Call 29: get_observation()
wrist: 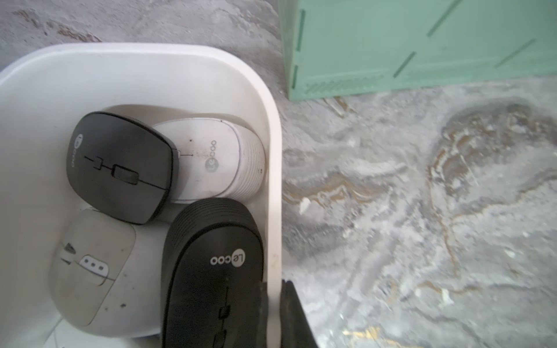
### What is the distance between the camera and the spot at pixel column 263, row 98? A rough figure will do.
9 cm.

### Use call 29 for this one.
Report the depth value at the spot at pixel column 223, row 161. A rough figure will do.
12 cm.

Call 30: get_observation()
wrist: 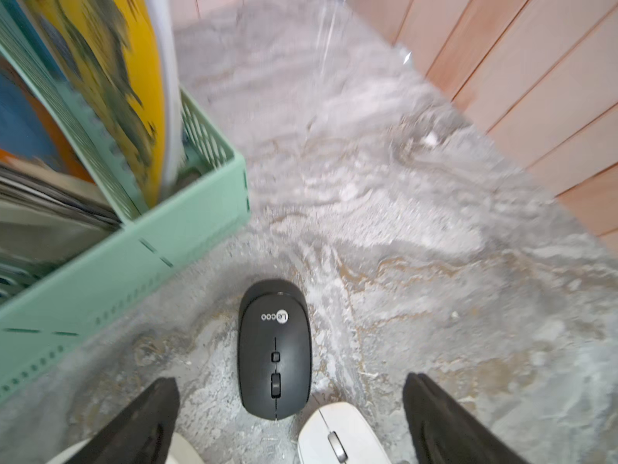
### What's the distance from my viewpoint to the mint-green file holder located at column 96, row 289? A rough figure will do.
15 cm.

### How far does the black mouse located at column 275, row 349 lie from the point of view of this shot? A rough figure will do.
19 cm.

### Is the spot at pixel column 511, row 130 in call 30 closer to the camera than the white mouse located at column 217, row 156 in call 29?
No.

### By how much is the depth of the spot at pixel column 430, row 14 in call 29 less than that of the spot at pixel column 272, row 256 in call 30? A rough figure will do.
15 cm.

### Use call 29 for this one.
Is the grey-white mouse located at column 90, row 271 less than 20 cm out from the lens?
Yes.

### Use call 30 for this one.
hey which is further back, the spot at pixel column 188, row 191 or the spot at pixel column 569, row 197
The spot at pixel column 569, row 197.

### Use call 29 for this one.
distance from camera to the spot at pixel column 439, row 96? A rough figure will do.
16 cm.

